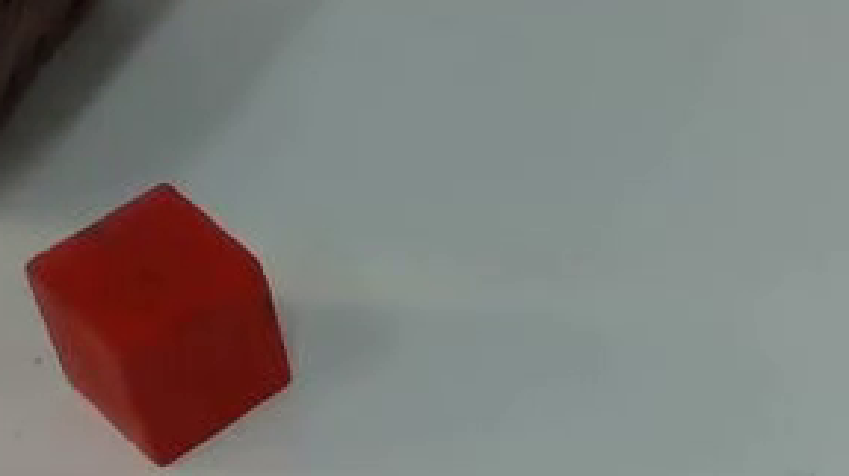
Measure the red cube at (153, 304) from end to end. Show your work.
Physical size ~ 6.6 cm
Edge pixels: (103, 220), (225, 423)
Size in pixels = sqrt((225 - 103)**2 + (423 - 220)**2) = 237 px
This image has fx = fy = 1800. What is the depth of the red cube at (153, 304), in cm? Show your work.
Depth = focal length * physical size / size in pixels = 1800 * 6.6 / 237 = 50.1 cm
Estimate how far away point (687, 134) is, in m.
0.59
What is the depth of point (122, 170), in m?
0.59
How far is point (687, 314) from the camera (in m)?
0.53
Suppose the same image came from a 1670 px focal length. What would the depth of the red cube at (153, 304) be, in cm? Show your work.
Depth = focal length * physical size / size in pixels = 1670 * 6.6 / 237 = 46.5 cm
